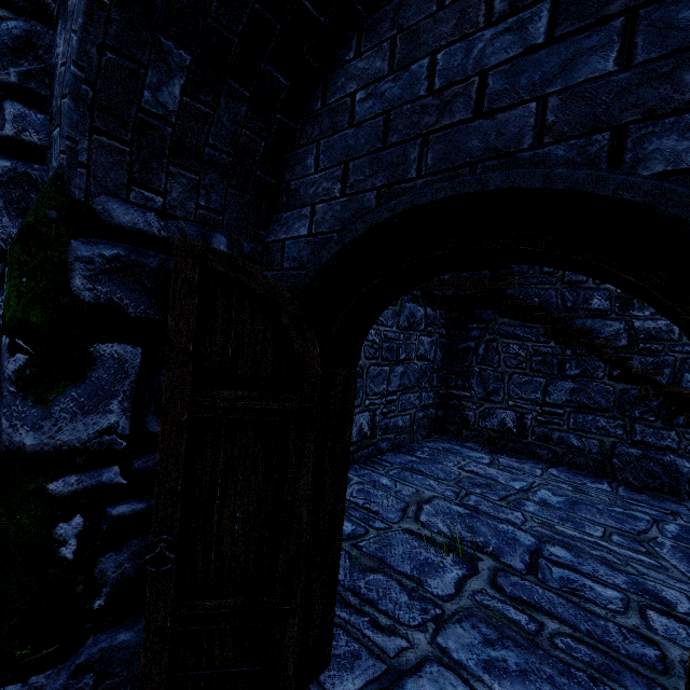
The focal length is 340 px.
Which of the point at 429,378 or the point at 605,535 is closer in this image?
the point at 605,535

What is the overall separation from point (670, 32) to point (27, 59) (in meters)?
3.26

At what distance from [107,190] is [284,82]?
3.71 feet

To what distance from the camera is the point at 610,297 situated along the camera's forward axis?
264 inches

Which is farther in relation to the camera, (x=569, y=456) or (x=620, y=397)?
(x=569, y=456)

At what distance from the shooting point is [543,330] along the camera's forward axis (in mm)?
5566

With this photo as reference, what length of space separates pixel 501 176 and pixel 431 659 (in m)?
3.13

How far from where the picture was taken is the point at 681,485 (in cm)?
598

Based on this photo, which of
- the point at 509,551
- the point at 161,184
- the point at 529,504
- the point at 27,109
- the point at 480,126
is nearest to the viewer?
the point at 480,126

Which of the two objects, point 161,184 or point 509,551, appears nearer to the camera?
point 161,184

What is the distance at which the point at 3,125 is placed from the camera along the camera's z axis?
6.82 ft

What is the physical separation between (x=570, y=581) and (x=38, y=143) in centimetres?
570

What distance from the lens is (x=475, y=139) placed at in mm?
1443

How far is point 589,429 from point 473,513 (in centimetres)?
379

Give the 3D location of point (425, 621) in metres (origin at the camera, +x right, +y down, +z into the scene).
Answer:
(0.66, 2.26, 2.82)

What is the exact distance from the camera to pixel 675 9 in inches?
41.8

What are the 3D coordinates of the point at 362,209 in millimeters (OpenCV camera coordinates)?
(94, -711, 1813)

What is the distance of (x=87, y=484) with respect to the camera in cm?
169

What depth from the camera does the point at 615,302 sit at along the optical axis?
6668 mm

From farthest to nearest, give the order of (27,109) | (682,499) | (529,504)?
1. (682,499)
2. (529,504)
3. (27,109)

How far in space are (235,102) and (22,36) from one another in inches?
60.0

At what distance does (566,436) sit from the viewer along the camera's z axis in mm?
7086

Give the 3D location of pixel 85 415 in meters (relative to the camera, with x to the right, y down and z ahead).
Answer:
(-1.25, 0.34, 1.66)
